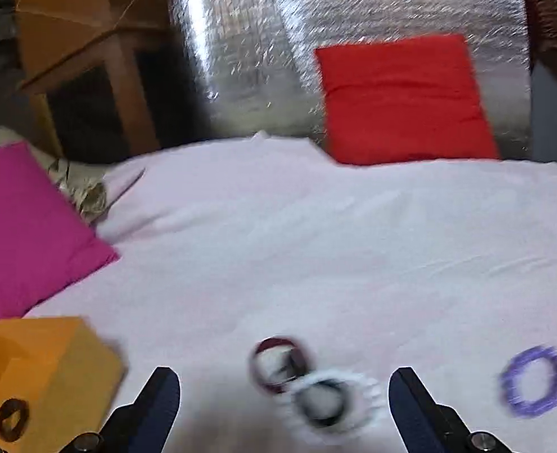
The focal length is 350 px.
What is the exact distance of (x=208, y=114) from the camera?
1.036 m

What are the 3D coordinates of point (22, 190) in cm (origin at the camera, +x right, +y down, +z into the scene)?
(-43.4, -8.1, 47.1)

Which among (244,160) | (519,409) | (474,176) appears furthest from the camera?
(244,160)

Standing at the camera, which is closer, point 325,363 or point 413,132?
point 325,363

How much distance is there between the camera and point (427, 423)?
0.238 ft

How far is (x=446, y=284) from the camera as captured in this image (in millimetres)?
280

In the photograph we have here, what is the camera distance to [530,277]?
25.9 centimetres

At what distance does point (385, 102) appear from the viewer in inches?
29.30

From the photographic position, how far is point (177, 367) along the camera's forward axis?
258 mm

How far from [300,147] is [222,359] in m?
0.472

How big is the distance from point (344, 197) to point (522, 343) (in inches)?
13.36

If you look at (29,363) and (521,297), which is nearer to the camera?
(521,297)

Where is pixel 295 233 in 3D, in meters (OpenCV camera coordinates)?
(0.021, 0.008, 0.433)

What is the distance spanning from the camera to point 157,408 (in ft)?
0.288

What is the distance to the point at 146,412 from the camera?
8.2 cm

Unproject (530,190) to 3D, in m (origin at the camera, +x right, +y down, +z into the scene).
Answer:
(0.386, -0.072, 0.430)

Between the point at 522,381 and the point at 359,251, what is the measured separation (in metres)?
0.213

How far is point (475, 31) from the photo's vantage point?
2.362 feet

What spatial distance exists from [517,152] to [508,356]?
91.1 cm

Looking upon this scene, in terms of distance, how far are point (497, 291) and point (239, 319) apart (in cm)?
23.3

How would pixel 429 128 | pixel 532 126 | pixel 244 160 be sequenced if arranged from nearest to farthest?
pixel 244 160, pixel 429 128, pixel 532 126

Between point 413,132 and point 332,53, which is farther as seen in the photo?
point 332,53

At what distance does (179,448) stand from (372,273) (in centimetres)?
22.6
